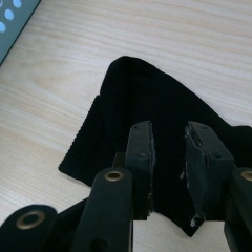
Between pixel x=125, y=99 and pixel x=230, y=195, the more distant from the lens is pixel x=125, y=99.
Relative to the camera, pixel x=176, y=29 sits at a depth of 8.4 in.
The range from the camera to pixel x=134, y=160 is 3.0 in.
